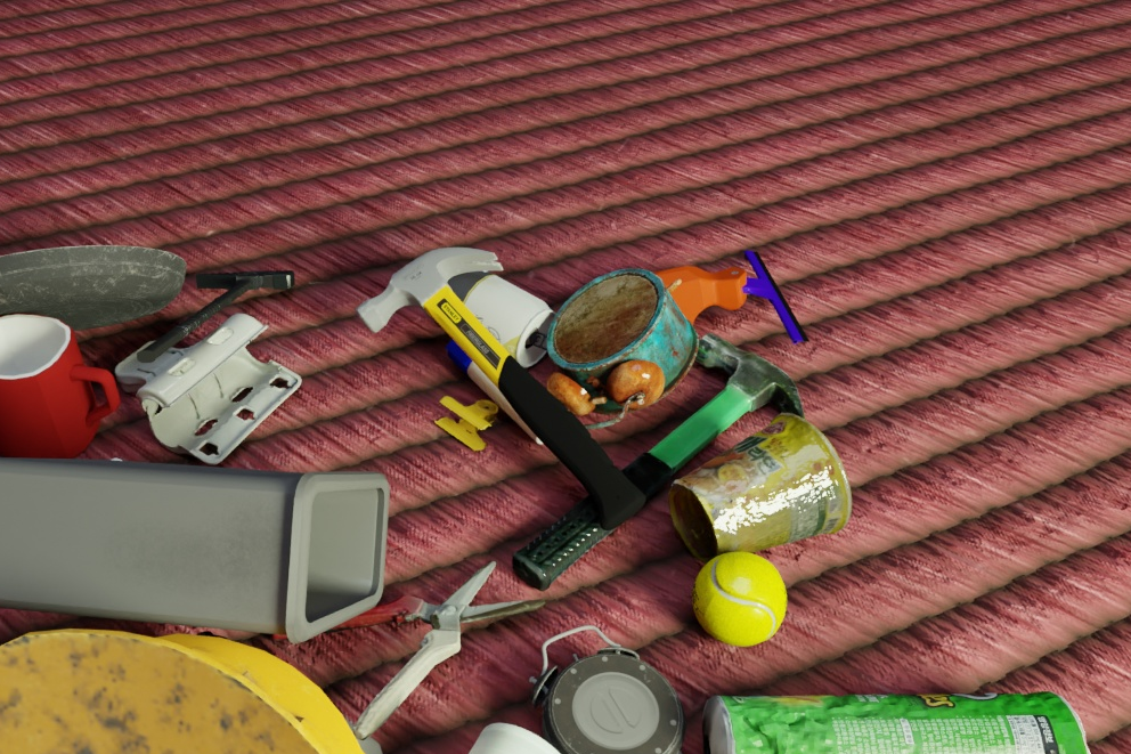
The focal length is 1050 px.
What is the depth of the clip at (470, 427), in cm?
89.6
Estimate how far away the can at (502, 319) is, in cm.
96.3
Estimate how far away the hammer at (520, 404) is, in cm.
86.8
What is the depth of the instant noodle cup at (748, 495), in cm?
79.4
